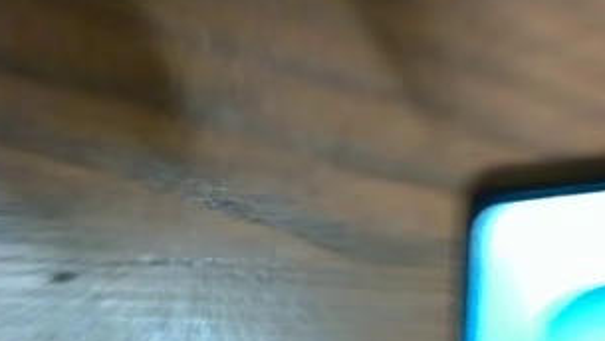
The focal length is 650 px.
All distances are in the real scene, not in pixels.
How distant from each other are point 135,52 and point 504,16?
0.259ft

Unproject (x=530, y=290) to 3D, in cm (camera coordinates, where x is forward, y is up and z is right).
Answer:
(15.7, -3.0, 5.8)

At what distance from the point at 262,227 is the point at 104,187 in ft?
0.11

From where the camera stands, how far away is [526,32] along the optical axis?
147 millimetres

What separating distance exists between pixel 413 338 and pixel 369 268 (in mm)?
24

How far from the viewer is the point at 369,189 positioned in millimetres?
147

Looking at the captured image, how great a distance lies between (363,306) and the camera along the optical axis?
15.4 centimetres

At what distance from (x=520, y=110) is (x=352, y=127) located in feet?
0.14

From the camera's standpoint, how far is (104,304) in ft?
0.45

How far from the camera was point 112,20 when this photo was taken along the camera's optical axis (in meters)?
0.13

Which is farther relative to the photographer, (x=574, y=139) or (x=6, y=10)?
(x=574, y=139)

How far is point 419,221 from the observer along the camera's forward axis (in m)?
0.15

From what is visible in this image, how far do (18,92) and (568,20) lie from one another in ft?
0.38

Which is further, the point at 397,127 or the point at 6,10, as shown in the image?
the point at 397,127

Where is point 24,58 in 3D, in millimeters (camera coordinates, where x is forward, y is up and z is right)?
(125, 19, -48)

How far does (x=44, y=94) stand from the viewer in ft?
0.42

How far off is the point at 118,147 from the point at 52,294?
33 mm

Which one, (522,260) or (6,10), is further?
(522,260)

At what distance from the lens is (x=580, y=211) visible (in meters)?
0.15

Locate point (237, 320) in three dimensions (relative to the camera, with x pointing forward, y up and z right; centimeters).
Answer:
(14.7, -3.4, -1.4)

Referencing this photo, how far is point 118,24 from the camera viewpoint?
0.417 ft
